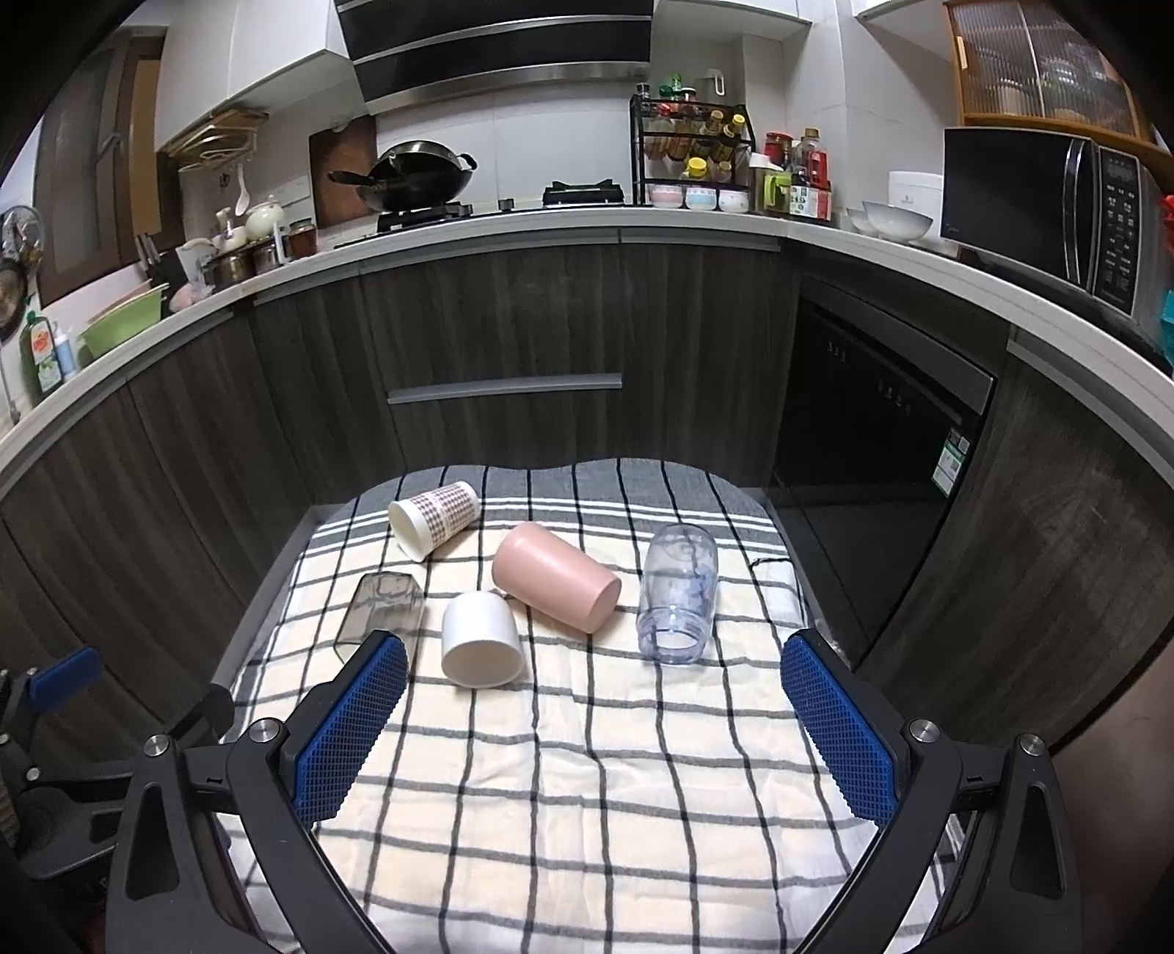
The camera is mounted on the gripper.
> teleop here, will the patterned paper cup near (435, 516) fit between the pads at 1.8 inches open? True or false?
false
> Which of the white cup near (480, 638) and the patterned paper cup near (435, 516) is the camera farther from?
the patterned paper cup
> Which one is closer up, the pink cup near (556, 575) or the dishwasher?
the pink cup
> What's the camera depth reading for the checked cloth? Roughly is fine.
11 inches
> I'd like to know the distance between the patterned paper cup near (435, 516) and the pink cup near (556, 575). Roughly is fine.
7 inches
